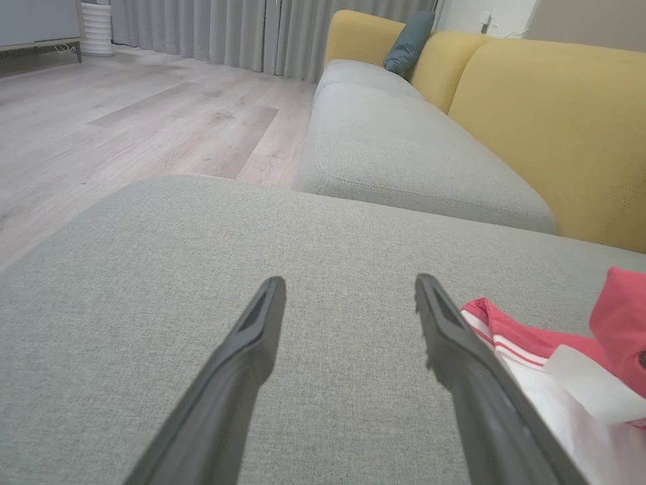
Order the yellow sofa seen at 590,128 and the garment seen at 523,343 by distance to the camera: which is closest?
the garment

What depth does the camera see the surface at 58,124 at in cm?
149.3 centimetres

What's the camera's distance to the surface at 418,71 in cm?
216.3 centimetres

Estimate the camera's range to the surface at 517,220. Give it in cm.
65.9 centimetres

How far away from the viewer does the surface at 92,70 sit in cm?
239.2 centimetres

From where this photo was taken, how far away is the surface at 360,259 in cm?
33.4 centimetres

